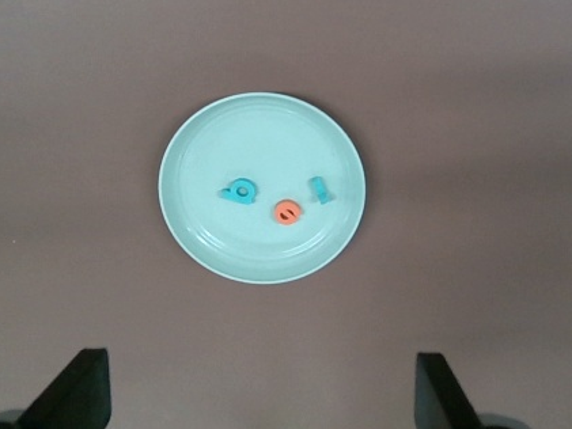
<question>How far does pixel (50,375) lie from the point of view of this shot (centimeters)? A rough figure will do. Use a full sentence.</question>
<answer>Pixel (50,375) is at a depth of 64 centimeters.</answer>
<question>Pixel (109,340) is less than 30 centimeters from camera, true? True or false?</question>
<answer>False.</answer>
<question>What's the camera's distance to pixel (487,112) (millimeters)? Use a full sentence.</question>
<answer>From the viewpoint of this photo, pixel (487,112) is 490 millimeters away.</answer>
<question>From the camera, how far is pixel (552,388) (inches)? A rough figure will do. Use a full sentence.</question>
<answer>The estimated depth of pixel (552,388) from the camera is 24 inches.</answer>
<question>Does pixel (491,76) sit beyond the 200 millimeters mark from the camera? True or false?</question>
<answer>True.</answer>
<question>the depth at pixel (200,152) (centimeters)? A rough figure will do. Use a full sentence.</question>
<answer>From the lens, pixel (200,152) is about 51 centimeters away.</answer>
